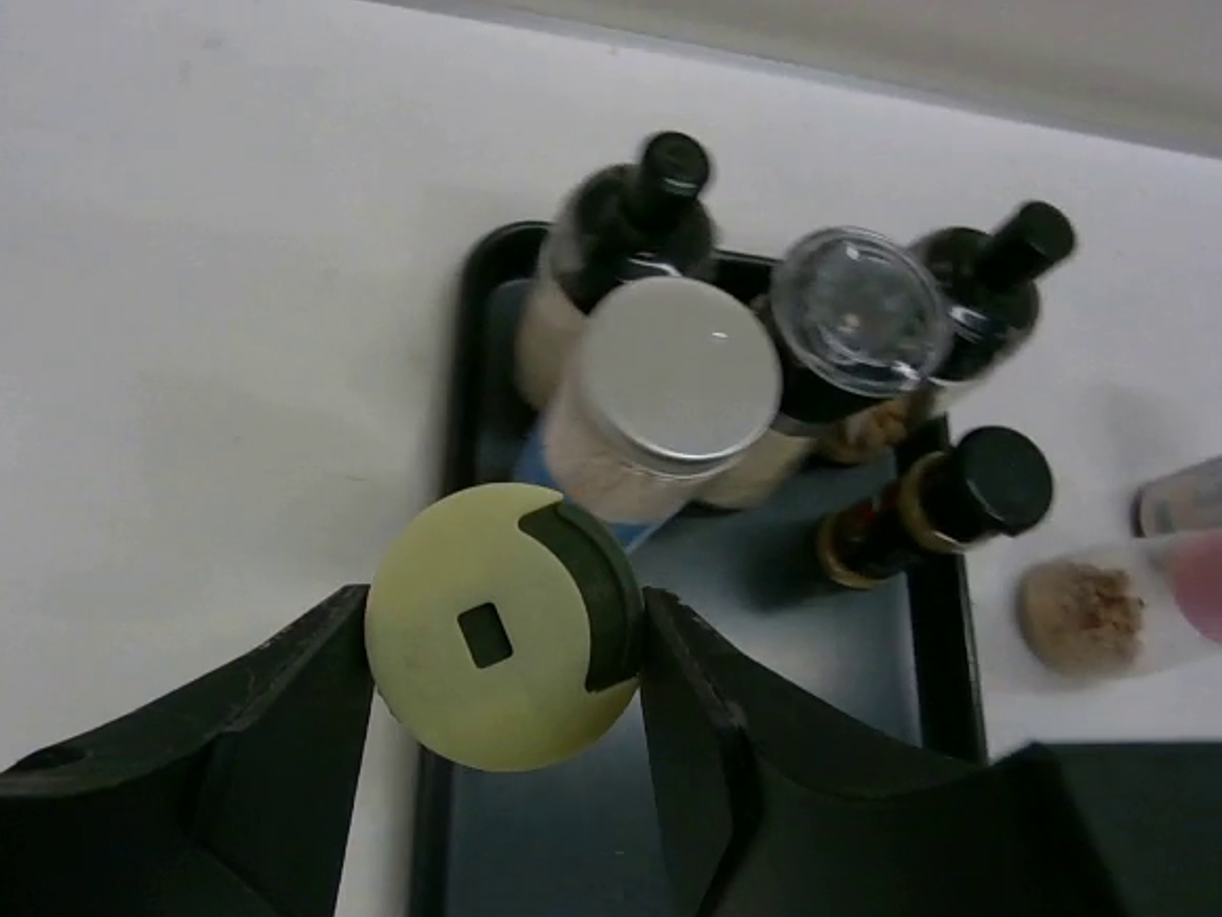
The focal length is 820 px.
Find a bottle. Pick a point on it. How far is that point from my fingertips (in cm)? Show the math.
Where the fingertips would meet: pixel (505, 607), depth ≈ 14.9 cm
Bottle: pixel (976, 492), depth ≈ 28.6 cm
Forward = object depth - fingertip depth = 28.6 - 14.9 = 13.7 cm
Right of the fingertips ≈ 16.1 cm
Down from the fingertips ≈ -2.5 cm
Straight-line distance = sqrt(forward^2 + right^2 + down^2) = sqrt(13.7^2 + 16.1^2 + (-2.5)^2) = 21.3 cm
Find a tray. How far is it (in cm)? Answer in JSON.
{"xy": [540, 892], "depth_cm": 31.9}
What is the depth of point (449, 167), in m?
0.412
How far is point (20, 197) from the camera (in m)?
0.366
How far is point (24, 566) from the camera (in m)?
0.321
